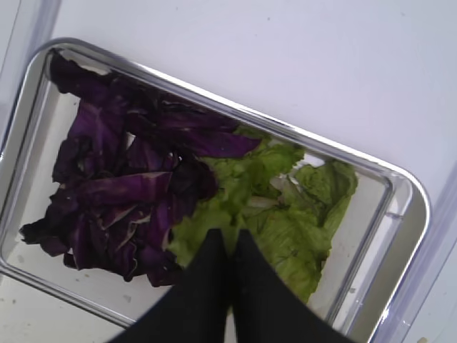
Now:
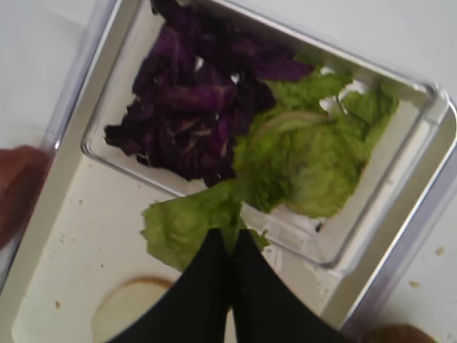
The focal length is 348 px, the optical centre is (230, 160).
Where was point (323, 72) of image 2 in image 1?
[270, 146]
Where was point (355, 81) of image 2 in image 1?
[307, 155]
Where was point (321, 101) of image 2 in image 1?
[271, 179]
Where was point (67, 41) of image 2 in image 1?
out of view
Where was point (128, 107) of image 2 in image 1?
[51, 196]
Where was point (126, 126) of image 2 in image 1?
[50, 221]
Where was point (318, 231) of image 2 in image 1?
hidden
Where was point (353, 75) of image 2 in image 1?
[304, 148]
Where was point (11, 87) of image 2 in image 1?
out of view
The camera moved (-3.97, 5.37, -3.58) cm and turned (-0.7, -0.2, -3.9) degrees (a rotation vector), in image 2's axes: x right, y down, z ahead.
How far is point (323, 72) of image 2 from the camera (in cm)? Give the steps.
Match in image 1: (270, 146)
Lens distortion: small
Without the rotation = (270, 146) rotated by (0.7, 0.2, 3.9) degrees = (272, 145)
Disparity in y = 145 - 72 = 73 px
Pixels from centre = 145 - 160 = -15 px
Depth = (focal length * move down - pixels from centre * move ahead) / disparity = (348 * 5.37 - (-15) * (-3.58)) / 73 = (1868.76 - 53.7) / 73 = 1815.06 / 73 = 24.9 cm
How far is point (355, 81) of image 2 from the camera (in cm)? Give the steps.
Match in image 1: (307, 155)
Lens distortion: small
Without the rotation = (307, 155) rotated by (0.7, 0.2, 3.9) degrees = (309, 156)
Disparity in y = 156 - 81 = 75 px
Pixels from centre = 156 - 160 = -4 px
Depth = (focal length * move down - pixels from centre * move ahead) / disparity = (348 * 5.37 - (-4) * (-3.58)) / 75 = (1868.76 - 14.32) / 75 = 1854.44 / 75 = 24.7 cm
